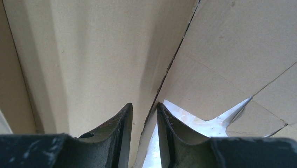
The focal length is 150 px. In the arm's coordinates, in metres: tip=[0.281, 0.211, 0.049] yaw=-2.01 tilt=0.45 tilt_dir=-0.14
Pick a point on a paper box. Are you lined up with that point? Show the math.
Paper box: pixel (87, 52)
Where the gripper would land: (148, 91)
Gap right in the image ≈ -0.065 m
Gap up in the image ≈ 0.045 m
Image right, in the arm's axes = (cos(yaw), sin(yaw)) = (cos(-2.01), sin(-2.01)) = (-0.425, -0.905)
Image up, in the arm's axes = (-sin(yaw), cos(yaw)) = (0.905, -0.425)
Move = gap right · image right + gap up · image up = -0.065 · (-0.425, -0.905) + 0.045 · (0.905, -0.425) = (0.068, 0.040) m
New position = tip + move = (0.281, 0.211) + (0.068, 0.040) = (0.349, 0.251) m
Length of the move = √(0.068² + 0.040²) = 0.079 m
Lined up (within 0.02 m)? 0.079 ≥ 0.02, so no
